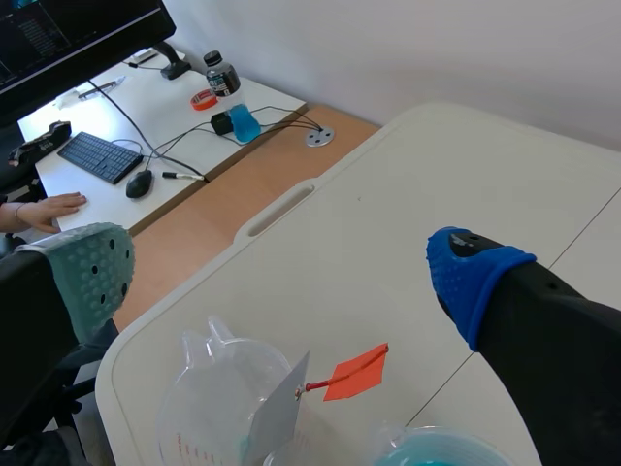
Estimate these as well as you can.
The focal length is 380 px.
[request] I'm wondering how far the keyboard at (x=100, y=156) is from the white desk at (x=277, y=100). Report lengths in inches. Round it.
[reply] Approx. 22 in
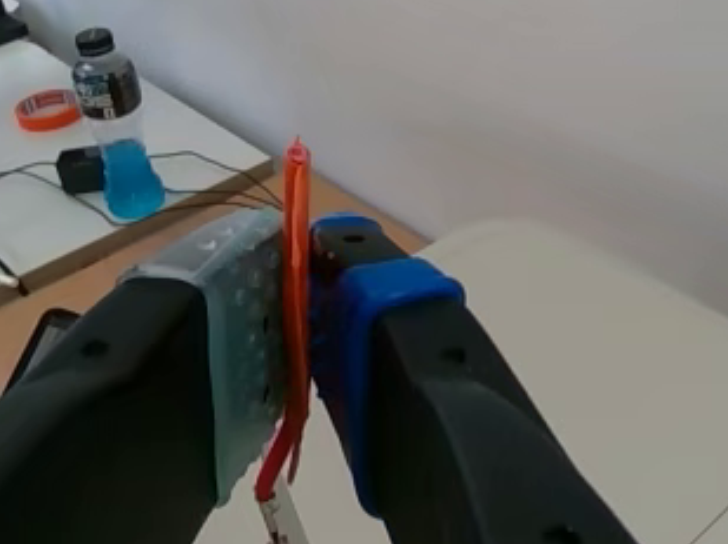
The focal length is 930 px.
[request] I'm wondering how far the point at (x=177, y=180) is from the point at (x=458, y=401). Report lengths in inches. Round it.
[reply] Approx. 44 in
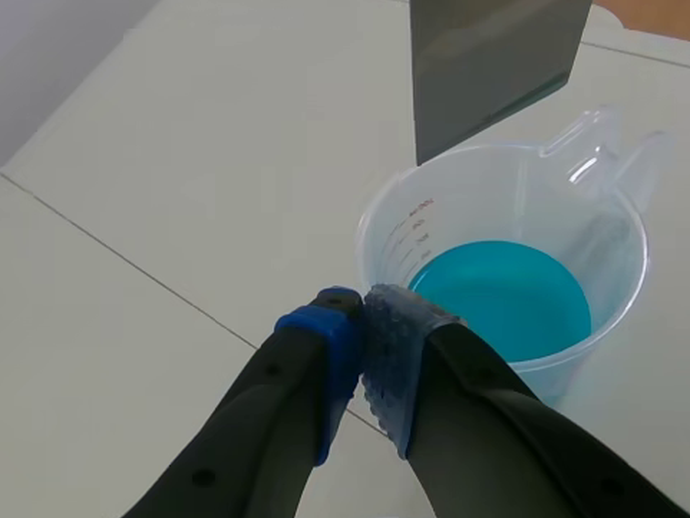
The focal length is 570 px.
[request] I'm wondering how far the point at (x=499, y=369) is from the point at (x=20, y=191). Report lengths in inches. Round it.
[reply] Approx. 17 in
